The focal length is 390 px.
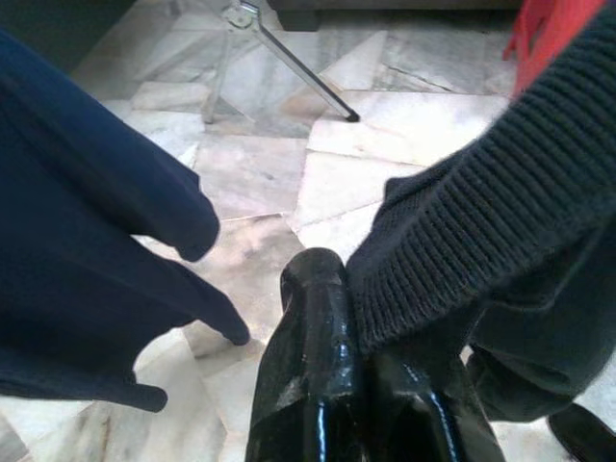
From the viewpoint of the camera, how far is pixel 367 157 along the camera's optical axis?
3.023 ft

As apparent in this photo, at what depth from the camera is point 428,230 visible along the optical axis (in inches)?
2.39

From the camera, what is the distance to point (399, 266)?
0.063m

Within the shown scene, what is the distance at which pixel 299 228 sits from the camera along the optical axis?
2.796 ft

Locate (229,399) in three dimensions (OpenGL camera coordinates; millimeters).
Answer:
(-148, -306, -706)

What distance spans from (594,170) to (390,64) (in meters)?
1.136

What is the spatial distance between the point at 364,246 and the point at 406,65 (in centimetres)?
111.1

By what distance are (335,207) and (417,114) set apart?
336mm

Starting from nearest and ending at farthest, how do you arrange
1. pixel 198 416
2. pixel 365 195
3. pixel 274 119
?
pixel 198 416, pixel 365 195, pixel 274 119

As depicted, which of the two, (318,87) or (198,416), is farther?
(318,87)

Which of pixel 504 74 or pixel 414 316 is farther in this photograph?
pixel 504 74

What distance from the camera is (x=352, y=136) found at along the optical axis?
96.4 centimetres

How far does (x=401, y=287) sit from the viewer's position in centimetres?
6.2

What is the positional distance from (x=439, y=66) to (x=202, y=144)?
0.676m

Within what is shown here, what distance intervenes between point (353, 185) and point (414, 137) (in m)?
0.198

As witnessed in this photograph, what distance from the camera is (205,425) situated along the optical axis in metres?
0.692

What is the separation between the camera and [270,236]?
856 mm

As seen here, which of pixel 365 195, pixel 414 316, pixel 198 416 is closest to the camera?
pixel 414 316

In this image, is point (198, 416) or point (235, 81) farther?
point (235, 81)

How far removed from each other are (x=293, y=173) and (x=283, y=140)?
121 millimetres

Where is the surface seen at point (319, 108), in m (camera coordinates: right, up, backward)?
(0.023, 0.335, -1.041)

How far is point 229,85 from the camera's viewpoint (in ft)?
3.827

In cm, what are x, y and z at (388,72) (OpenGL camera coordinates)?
(21.6, 44.3, -106.4)
